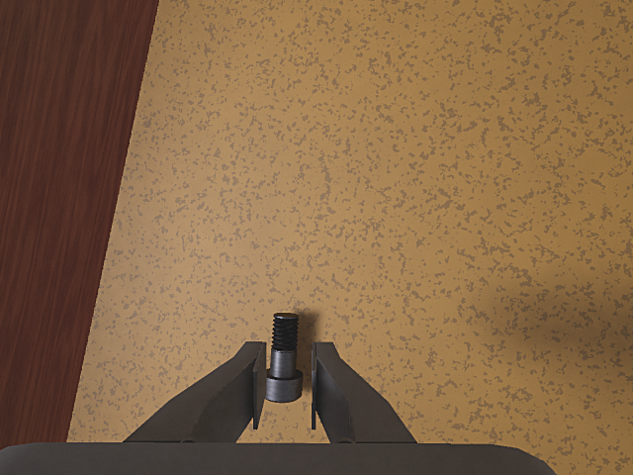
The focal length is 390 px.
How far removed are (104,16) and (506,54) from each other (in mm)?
687

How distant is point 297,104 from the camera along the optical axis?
316mm

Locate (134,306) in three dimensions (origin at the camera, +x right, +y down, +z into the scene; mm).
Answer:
(-159, 60, 343)

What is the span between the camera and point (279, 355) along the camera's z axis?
0.936ft

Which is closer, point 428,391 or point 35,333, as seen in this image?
point 428,391

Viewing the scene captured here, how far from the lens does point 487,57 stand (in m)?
0.285

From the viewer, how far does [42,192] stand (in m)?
0.636

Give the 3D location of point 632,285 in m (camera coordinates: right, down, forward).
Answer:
(0.208, 0.032, 0.259)

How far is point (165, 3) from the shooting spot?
348 millimetres

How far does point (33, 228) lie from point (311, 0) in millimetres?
579

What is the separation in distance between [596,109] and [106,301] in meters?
0.412

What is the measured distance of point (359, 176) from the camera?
30.2 cm

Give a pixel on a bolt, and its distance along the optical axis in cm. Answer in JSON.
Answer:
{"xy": [284, 361], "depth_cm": 28.5}

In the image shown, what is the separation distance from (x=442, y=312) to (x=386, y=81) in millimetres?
178

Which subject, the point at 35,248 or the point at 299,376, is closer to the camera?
the point at 299,376

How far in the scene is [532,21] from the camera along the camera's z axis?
0.914ft

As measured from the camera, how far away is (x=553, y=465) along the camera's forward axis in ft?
0.869

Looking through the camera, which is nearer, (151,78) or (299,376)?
(299,376)
